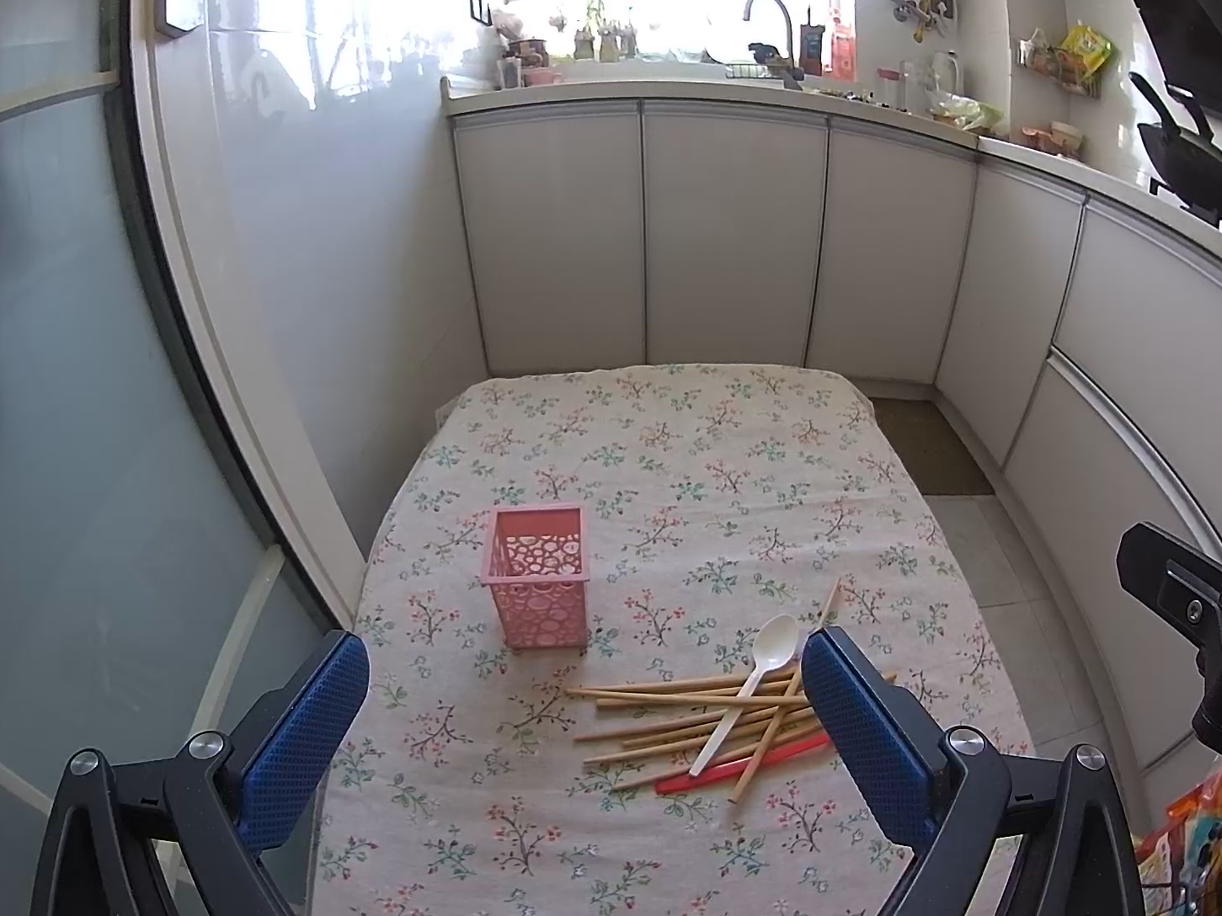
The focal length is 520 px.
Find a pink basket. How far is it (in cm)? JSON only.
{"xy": [536, 600], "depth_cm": 37.9}
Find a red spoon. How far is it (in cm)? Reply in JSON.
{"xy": [723, 771], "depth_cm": 32.8}
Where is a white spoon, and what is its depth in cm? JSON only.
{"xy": [775, 647], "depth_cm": 40.1}
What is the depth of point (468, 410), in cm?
71.3
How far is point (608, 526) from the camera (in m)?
0.538
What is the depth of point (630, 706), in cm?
38.0
